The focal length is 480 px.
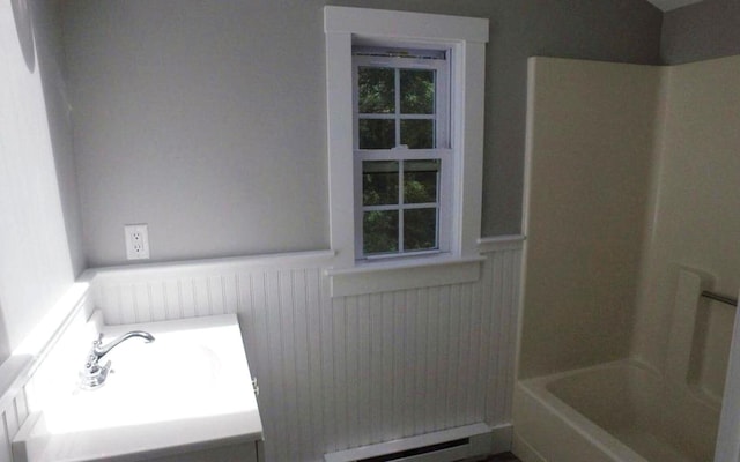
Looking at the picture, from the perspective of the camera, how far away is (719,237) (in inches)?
85.2

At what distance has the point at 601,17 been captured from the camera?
87.5 inches

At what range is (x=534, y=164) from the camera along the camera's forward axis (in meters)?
2.18

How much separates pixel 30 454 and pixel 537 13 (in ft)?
7.51

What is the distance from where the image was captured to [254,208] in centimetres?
185

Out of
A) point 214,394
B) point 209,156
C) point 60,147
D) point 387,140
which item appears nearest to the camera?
point 214,394

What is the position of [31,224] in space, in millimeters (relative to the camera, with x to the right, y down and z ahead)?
(-849, -16, 1217)

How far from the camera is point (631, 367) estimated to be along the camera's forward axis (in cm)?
254

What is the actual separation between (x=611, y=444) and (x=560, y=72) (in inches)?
61.2

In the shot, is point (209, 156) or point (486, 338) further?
point (486, 338)

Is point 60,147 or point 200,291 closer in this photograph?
point 60,147

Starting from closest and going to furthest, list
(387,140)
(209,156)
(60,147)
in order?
(60,147), (209,156), (387,140)

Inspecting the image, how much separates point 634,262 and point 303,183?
176cm

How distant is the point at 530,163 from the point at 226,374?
1567mm

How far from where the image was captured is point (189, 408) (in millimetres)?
1168

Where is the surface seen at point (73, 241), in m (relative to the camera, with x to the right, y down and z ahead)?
(-0.95, 0.04, 1.56)

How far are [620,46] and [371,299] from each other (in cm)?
167

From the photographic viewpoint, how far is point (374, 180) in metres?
2.10

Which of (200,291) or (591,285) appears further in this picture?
(591,285)

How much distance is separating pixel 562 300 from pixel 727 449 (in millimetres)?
1206

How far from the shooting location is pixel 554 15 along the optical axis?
7.01 feet

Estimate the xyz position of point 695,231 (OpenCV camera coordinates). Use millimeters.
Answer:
(1525, 3, 2271)

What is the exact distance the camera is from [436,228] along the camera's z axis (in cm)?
224
